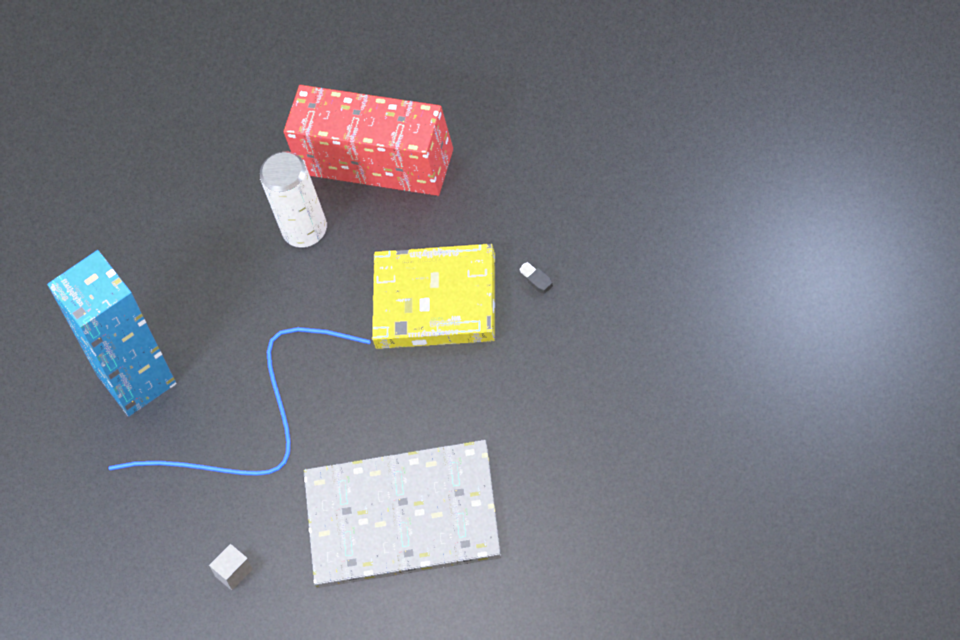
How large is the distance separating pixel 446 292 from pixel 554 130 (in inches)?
10.00

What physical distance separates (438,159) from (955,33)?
2.038 ft

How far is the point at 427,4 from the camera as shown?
12.300 feet

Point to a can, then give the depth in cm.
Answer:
[293, 199], 351.3 cm

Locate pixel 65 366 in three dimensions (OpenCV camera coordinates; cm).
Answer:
(-47.7, 5.4, 357.8)

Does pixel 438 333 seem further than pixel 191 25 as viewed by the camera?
No

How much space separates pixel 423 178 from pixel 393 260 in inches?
4.19

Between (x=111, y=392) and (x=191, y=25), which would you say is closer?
(x=111, y=392)

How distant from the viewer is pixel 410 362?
11.532 ft

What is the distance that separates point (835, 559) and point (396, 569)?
0.475 metres

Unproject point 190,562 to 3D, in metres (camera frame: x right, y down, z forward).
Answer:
(-0.320, 0.268, 3.434)

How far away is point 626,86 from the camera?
3651 mm

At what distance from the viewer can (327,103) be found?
3585 millimetres

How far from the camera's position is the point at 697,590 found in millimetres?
3330

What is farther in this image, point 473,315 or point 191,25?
point 191,25

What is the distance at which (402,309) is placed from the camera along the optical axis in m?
3.522

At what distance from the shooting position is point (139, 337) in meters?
3.431

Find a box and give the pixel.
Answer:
(434, 296)

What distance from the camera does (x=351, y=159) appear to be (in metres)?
3.593
